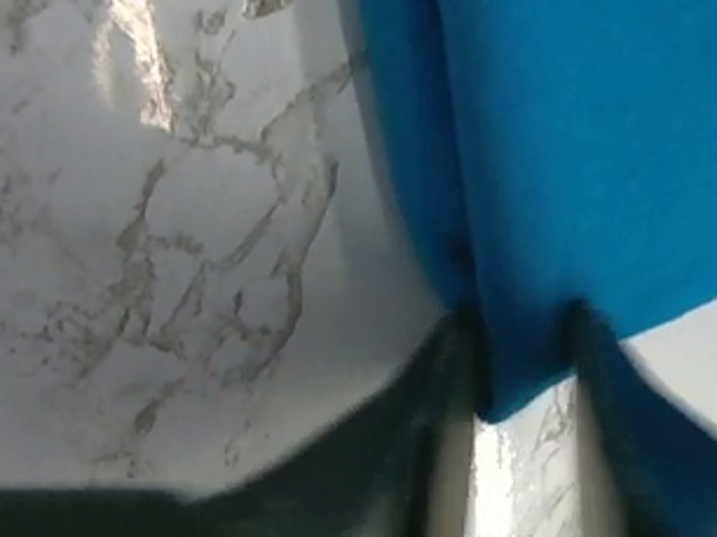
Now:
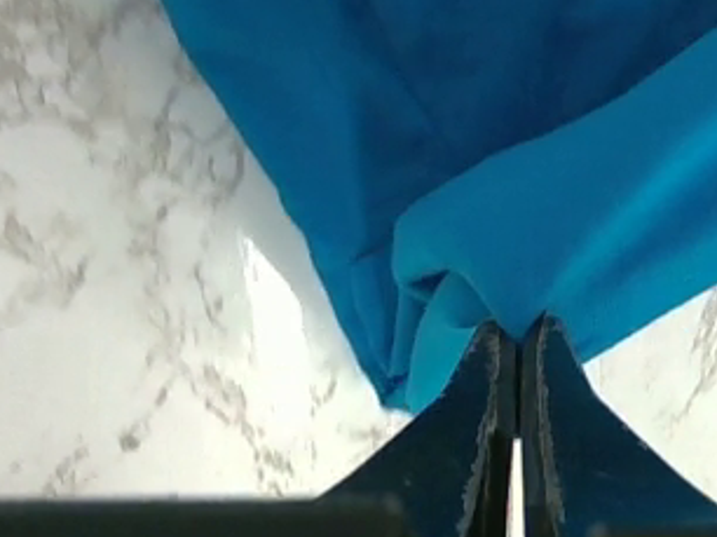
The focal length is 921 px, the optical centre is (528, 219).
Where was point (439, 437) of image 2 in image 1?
on the gripper
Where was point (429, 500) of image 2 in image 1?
on the gripper
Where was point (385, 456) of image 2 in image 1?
on the gripper
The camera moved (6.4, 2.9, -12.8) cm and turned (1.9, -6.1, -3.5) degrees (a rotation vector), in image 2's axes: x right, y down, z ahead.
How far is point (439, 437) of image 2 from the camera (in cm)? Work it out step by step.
In image 1: it moves with the camera, so can't triangulate
Estimated depth ≈ 9.3 cm
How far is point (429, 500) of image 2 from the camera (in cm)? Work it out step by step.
In image 1: it moves with the camera, so can't triangulate
Estimated depth ≈ 7.7 cm
